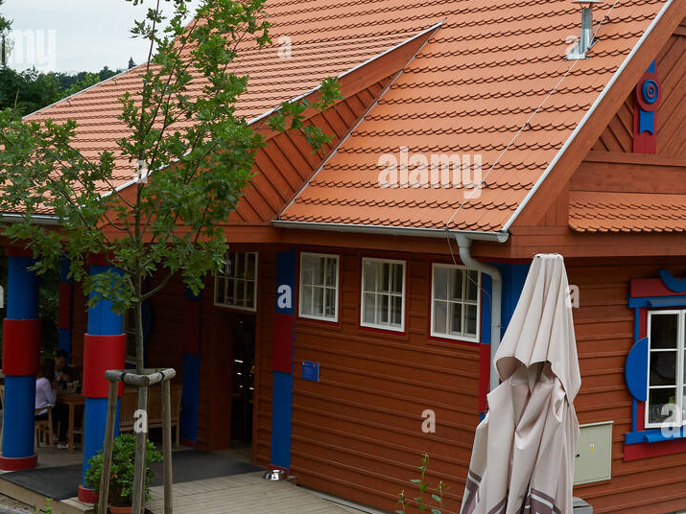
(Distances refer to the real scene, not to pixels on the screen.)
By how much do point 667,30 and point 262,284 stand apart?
6.09 metres

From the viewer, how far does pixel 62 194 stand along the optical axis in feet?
28.8

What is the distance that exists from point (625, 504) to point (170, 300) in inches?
307

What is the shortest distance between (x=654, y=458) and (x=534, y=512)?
5189 millimetres

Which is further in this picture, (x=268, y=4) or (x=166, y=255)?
(x=268, y=4)

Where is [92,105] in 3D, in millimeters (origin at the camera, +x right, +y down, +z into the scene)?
(-3731, -2280, 16976)

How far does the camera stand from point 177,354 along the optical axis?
16928 millimetres

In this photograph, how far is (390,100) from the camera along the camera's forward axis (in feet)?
46.2

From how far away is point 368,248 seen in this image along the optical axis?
1287 centimetres

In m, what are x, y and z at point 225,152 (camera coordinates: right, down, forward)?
(-0.88, -0.79, 8.49)

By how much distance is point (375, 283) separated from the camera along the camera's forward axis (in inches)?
515

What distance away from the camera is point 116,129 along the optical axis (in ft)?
49.4

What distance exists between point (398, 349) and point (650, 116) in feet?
12.7

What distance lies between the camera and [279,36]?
1685 centimetres

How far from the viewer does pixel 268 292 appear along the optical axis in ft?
47.8

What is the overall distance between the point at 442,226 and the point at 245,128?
3.16 metres

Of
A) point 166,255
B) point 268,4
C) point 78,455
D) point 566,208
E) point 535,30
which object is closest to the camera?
point 166,255

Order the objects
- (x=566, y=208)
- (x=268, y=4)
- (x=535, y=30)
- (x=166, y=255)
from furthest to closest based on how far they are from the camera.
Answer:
(x=268, y=4), (x=535, y=30), (x=566, y=208), (x=166, y=255)

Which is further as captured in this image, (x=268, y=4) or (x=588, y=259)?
(x=268, y=4)

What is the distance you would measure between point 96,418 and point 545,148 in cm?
575

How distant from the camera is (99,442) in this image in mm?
12845

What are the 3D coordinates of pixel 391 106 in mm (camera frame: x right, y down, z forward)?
(613, -1882, 13938)

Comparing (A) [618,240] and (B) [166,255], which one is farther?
(A) [618,240]
